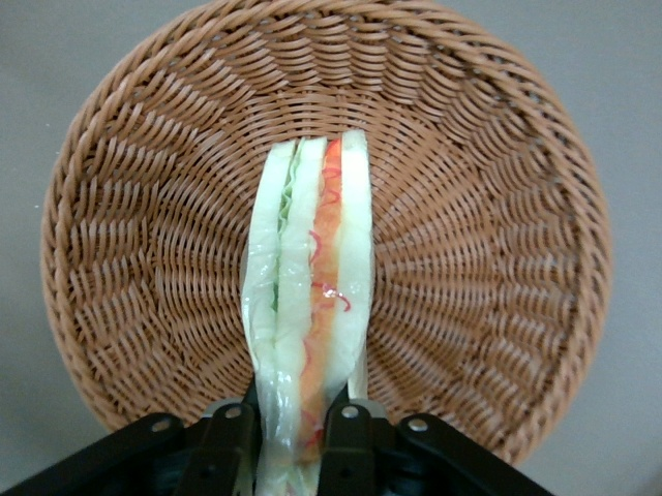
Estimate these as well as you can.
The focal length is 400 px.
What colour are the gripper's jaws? The gripper's jaws are black.
Can you estimate how far the spot at pixel <240, 465> is from the spot at pixel <167, 426>? Give it in centimetres. Use a full sentence. Taking depth into account, the spot at pixel <167, 426> and the spot at pixel <240, 465> are 2.9 cm apart.
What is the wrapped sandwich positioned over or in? The wrapped sandwich is in or just above a round woven basket.
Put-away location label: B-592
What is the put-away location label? B-592
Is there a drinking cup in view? No, there is no drinking cup in view.
What is the Euclidean distance between the sandwich at <306, 310> and the basket at <134, 206>? Give it in centimetres. Use a full sentence. The basket at <134, 206> lies at a distance from the sandwich at <306, 310> of about 15.5 cm.
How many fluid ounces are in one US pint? There are 16 US fluid ounces in one US pint.
From the camera, how far is the spot at pixel <592, 97>? Give it in centimetres. Use a full sentence. From the look of it, the spot at pixel <592, 97> is 23.6 cm from the camera.
